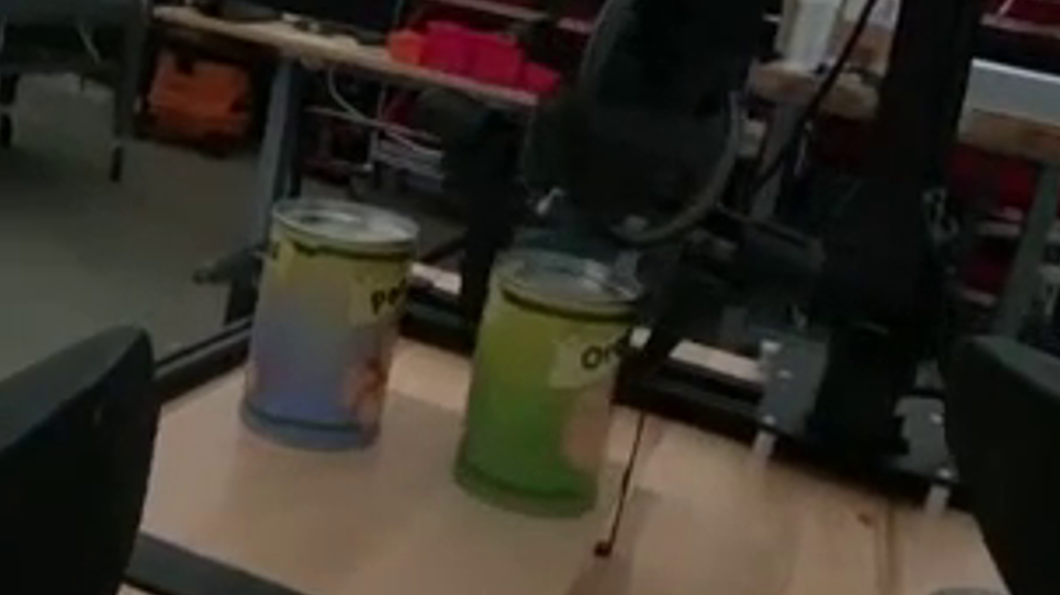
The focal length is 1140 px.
Q: Length of the can @ [341, 243] (longest side)? Answer in a sentence.
A: From one end to the other, the can @ [341, 243] is roughly 0.111 meters.
Q: Am I right that the can @ [341, 243] is wider than 0.03 meters? Reply YES or NO.
A: YES.
Q: How far does the camera sit from the can @ [341, 243]? Answer in a sentence.
A: Relative to the camera, the can @ [341, 243] sits at a depth of 0.488 meters.
